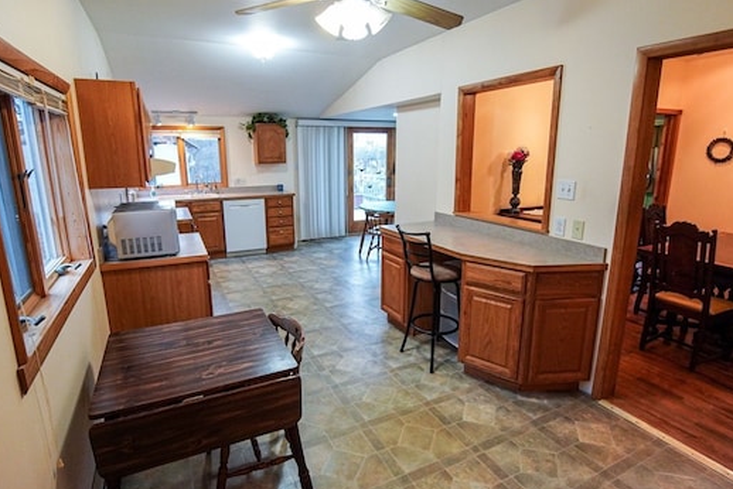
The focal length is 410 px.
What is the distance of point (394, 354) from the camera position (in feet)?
10.6

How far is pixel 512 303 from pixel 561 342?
15.8 inches

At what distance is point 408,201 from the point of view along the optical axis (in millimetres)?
4503

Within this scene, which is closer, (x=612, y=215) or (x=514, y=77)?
(x=612, y=215)

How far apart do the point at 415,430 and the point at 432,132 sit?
280 centimetres

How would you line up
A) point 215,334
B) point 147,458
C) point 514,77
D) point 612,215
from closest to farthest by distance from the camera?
point 147,458 < point 215,334 < point 612,215 < point 514,77

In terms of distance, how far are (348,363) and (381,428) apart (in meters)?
0.77

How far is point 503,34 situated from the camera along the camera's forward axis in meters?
2.97

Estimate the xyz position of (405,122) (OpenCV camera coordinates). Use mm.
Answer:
(423, -1338, 4445)

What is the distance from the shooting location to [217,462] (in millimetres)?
2130

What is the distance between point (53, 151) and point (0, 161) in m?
0.53

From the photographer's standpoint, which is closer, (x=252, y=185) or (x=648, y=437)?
(x=648, y=437)

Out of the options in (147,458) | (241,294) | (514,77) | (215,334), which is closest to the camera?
(147,458)

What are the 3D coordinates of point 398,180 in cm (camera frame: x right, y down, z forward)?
(36, -73, 461)

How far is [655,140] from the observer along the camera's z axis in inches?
206

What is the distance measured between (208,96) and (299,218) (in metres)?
2.43

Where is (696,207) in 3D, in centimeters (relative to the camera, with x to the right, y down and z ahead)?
(409, -46, 505)

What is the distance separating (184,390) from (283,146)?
215 inches

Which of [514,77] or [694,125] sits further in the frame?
[694,125]

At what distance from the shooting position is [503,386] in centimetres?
277

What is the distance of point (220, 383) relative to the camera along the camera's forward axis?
1590 mm

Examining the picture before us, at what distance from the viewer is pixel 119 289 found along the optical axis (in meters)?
2.59

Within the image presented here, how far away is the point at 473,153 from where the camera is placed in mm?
3628
